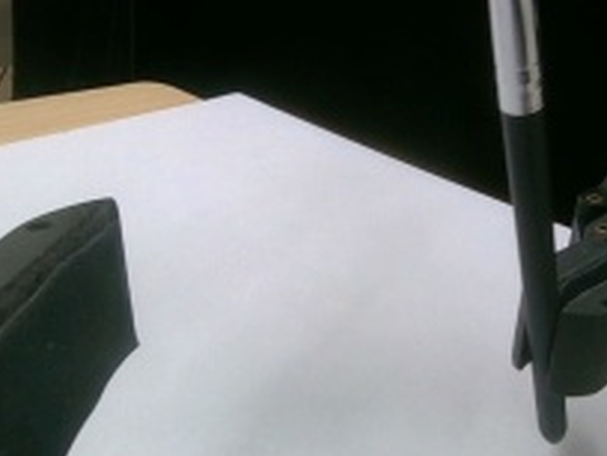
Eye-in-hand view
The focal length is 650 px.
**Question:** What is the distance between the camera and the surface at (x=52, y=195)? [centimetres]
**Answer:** 39.3 centimetres

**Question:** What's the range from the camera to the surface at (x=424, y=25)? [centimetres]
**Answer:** 119.0 centimetres

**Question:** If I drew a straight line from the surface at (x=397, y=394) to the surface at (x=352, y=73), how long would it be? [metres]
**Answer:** 1.084 metres

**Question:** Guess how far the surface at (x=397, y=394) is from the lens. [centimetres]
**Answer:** 30.3 centimetres

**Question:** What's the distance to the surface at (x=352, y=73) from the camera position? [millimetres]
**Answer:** 1309 millimetres

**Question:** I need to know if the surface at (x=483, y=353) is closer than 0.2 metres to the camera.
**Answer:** no

